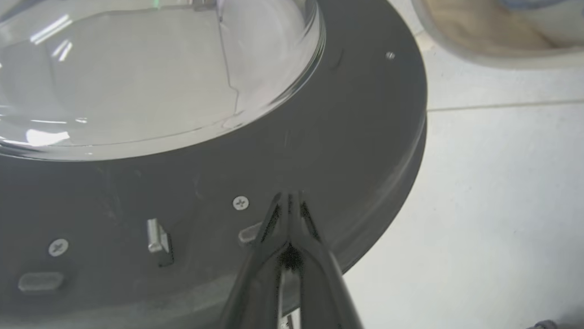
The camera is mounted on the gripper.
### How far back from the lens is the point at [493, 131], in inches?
18.3 in

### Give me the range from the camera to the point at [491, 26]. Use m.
0.321 m

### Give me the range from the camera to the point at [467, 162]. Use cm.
51.9 cm

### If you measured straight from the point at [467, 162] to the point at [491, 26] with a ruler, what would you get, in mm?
270 mm

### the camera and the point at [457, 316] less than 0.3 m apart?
no

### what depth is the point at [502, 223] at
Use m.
0.465 m

